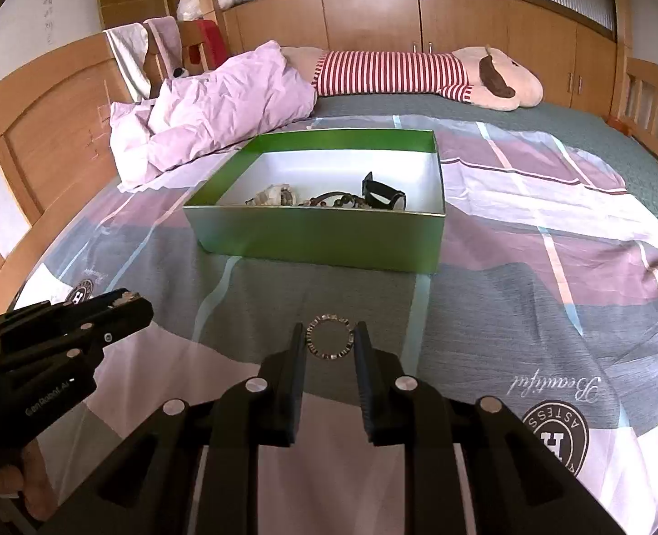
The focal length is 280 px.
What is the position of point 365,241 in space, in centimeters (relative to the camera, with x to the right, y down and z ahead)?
(3.3, -2.3, 24.8)

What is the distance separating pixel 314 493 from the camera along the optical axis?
144 millimetres

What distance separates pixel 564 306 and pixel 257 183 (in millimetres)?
439

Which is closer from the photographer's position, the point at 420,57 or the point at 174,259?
the point at 174,259

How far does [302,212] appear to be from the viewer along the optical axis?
0.24m

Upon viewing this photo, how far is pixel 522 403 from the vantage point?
15.9 cm

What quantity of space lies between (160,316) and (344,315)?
202 millimetres

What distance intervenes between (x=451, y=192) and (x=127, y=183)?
68.0 cm

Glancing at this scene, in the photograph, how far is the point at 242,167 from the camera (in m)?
0.38

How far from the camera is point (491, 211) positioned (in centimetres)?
31.3

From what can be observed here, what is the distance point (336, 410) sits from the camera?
18.7 cm

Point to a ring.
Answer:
(330,337)

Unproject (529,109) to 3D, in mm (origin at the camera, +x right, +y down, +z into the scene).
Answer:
(688, -535, 658)

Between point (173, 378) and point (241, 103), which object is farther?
point (241, 103)

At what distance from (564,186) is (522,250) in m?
0.23

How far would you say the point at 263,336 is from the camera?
0.24 m

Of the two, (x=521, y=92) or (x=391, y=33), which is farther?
(x=391, y=33)

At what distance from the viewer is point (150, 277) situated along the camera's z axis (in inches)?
12.25
